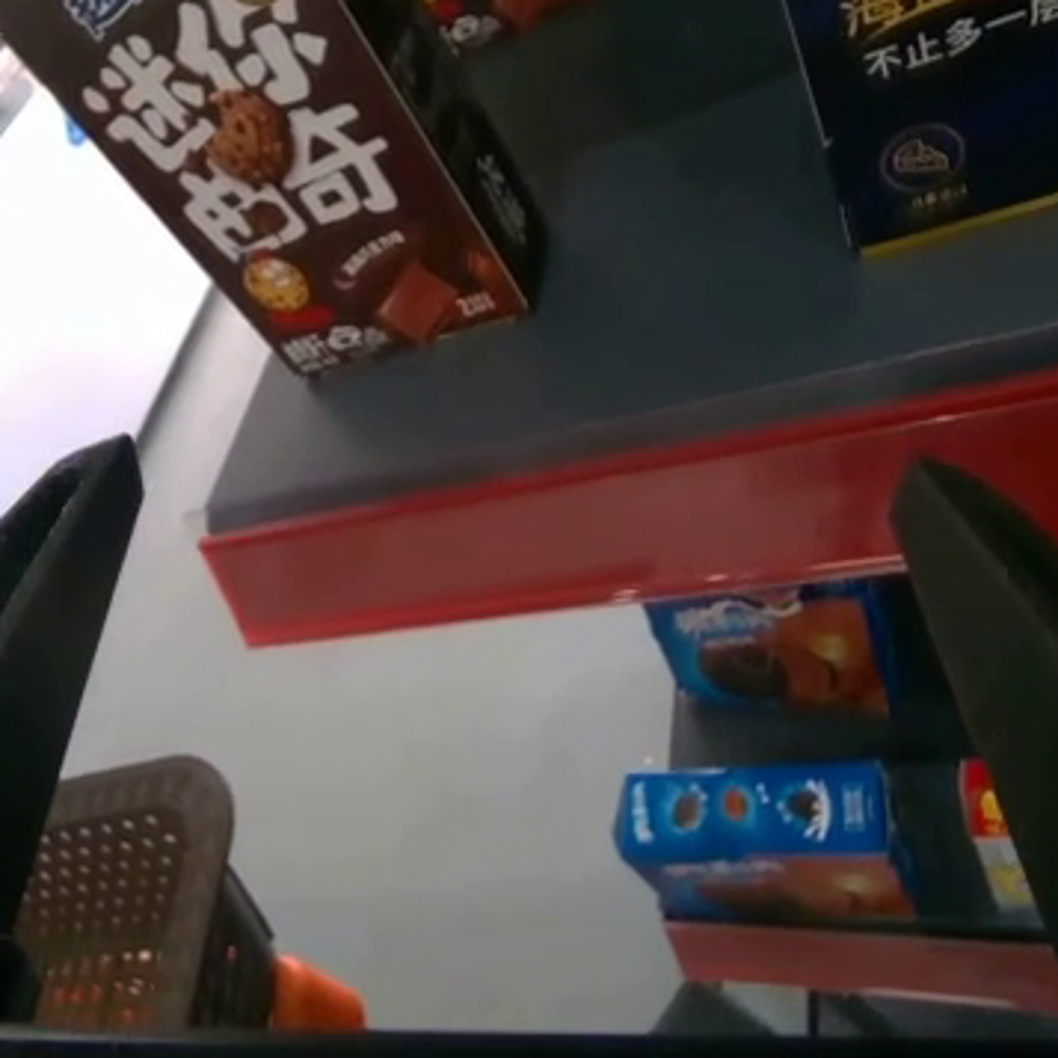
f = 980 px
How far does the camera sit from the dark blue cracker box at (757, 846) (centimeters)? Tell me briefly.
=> It's 47.5 cm away.
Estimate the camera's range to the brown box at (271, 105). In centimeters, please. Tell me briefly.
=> I'd estimate 24.3 cm.
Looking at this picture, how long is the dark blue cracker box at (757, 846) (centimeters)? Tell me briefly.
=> It comes to about 13.5 cm.
